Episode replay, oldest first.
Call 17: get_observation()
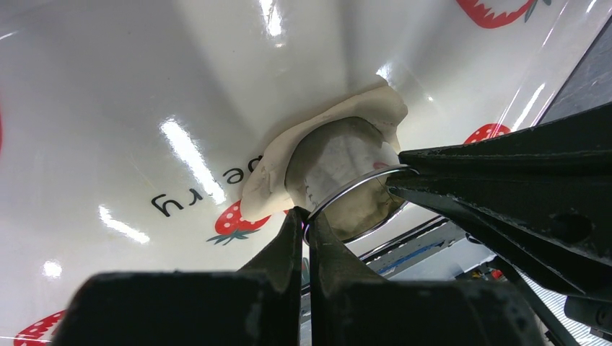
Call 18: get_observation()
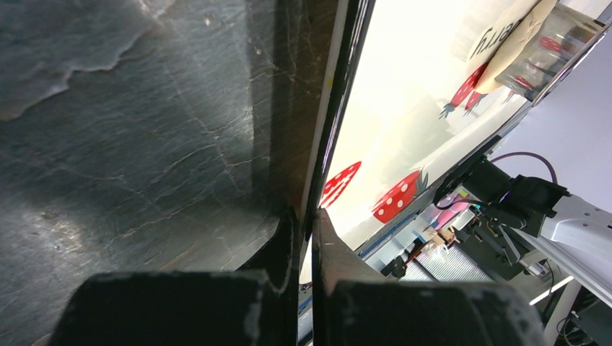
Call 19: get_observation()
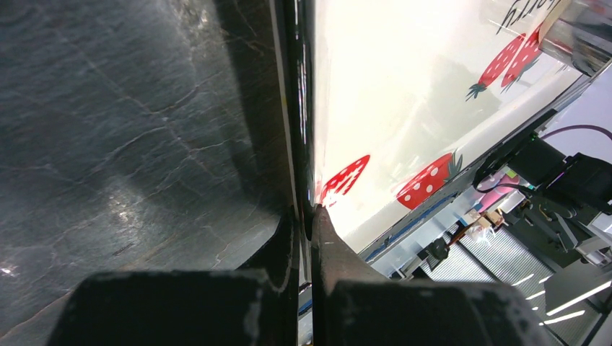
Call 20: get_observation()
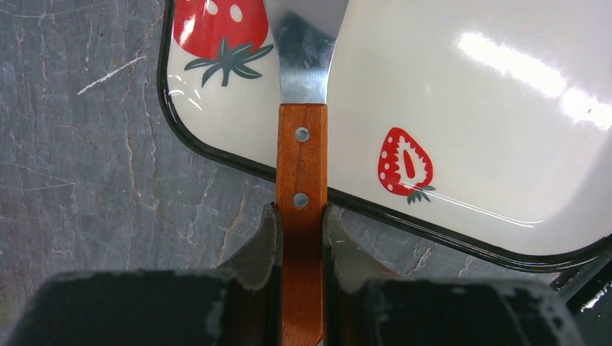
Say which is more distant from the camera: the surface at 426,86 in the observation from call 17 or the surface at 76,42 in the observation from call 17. The surface at 426,86 in the observation from call 17
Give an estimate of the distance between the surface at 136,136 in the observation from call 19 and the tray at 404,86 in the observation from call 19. Around 10.3 centimeters
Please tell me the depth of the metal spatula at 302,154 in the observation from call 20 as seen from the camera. Around 13.0 centimeters
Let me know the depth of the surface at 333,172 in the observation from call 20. Around 19.0 centimeters
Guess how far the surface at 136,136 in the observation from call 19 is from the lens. Around 7.0 centimeters
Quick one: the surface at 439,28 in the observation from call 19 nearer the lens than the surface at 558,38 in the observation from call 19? Yep
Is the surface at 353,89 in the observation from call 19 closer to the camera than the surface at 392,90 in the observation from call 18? Yep
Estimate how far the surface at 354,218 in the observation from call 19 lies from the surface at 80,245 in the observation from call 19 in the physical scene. Around 16.9 centimeters
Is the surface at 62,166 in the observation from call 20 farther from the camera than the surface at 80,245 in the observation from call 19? Yep
